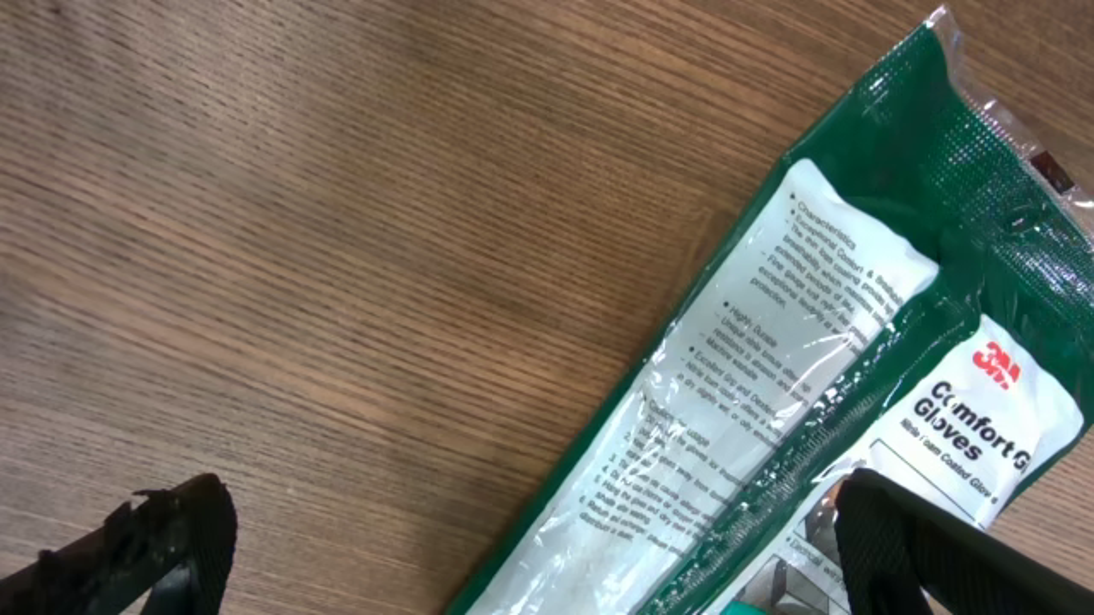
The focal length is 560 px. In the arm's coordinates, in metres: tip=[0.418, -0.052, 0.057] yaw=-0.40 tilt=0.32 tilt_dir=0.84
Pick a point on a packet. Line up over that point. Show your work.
Packet: pixel (823, 332)
Where the gripper would land: (520, 389)
Gap right in the picture ≈ 0.083 m
Gap up in the picture ≈ 0.019 m
Picture right, in the arm's axes = (cos(yaw), sin(yaw)) = (cos(-0.40), sin(-0.40)) = (0.921, -0.389)
Picture up, in the arm's axes = (-sin(yaw), cos(yaw)) = (0.389, 0.921)
Move = gap right × picture right + gap up × picture up = 0.083 × (0.921, -0.389) + 0.019 × (0.389, 0.921) = (0.084, -0.015) m
Target = tip + move = (0.418, -0.052) + (0.084, -0.015) = (0.502, -0.067) m
Distance to move = √(0.084² + (-0.015)²) = 0.085 m
Lined up before the move (within 0.02 m)? 0.085 ≥ 0.02, so no
